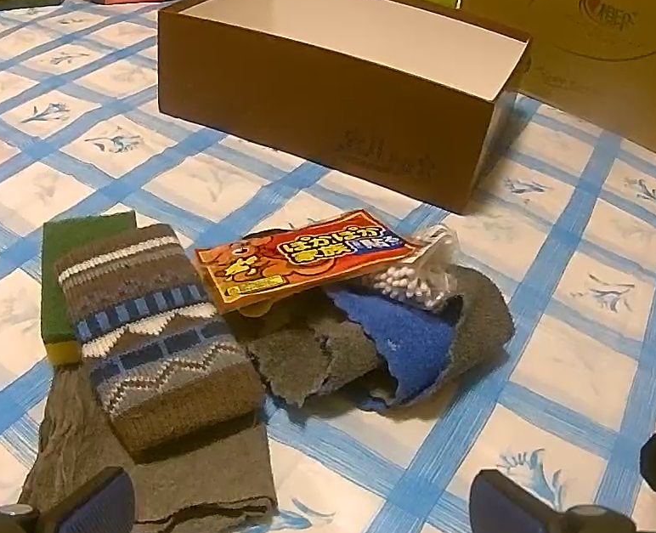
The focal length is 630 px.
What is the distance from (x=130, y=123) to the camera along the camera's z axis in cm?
62.9

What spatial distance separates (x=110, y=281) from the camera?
14.61 inches

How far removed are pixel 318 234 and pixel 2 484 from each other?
0.278 m

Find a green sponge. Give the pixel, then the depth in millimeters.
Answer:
(57, 280), 388 millimeters

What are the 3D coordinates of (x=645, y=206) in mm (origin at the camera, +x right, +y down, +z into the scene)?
(352, -72, 642)

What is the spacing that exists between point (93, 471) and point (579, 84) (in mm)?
731

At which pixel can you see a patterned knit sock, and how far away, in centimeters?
[160,337], 36.2 centimeters

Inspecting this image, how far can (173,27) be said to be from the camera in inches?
23.05

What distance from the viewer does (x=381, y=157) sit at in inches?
22.68

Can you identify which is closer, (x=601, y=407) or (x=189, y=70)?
(x=601, y=407)

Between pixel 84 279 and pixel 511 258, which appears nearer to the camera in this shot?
pixel 84 279

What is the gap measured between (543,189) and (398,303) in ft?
0.992

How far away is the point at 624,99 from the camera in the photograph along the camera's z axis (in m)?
0.740

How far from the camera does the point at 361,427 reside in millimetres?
383

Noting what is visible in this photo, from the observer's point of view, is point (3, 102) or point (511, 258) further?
point (3, 102)

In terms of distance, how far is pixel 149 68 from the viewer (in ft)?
2.426

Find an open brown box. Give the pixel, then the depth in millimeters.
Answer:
(339, 71), 543 millimeters

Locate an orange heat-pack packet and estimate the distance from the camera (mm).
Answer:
(305, 268), 417 mm

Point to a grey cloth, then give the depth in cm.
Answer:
(185,479), 32.9 cm

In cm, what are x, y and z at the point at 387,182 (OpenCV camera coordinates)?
(5.6, -7.9, 58.8)

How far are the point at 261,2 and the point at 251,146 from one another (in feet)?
0.862

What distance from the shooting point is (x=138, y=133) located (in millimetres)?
616
